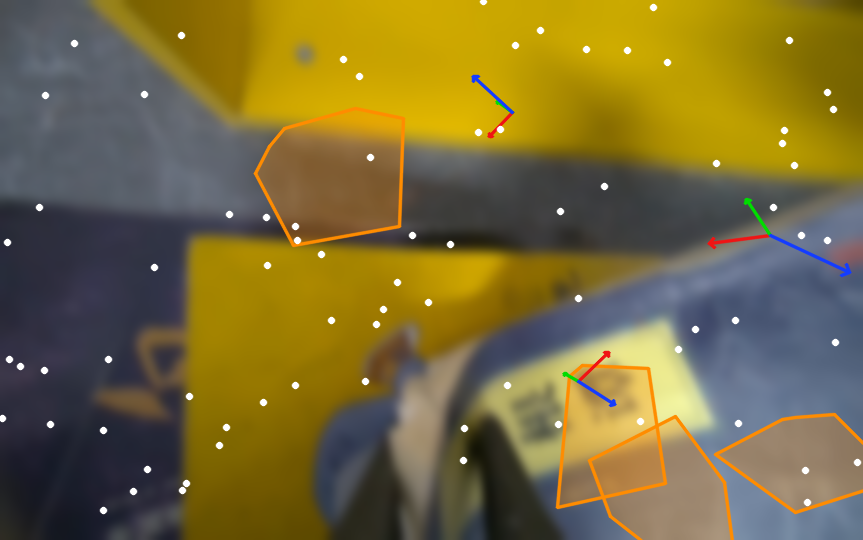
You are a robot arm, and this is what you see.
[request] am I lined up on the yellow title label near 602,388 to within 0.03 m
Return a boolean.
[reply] False
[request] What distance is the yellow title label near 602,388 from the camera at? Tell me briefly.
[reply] 0.088 m, roughly.
